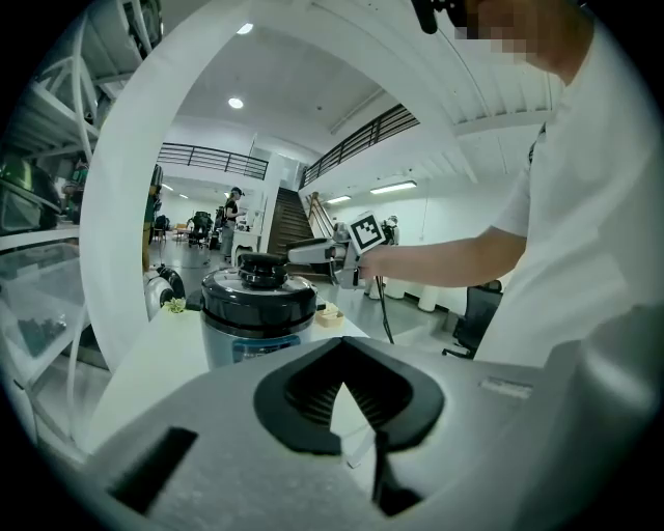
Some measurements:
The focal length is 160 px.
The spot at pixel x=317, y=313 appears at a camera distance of 2.2 ft.
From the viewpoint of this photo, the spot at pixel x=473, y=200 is 7.0 ft away.
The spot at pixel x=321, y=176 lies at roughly 14.2 ft from the camera.
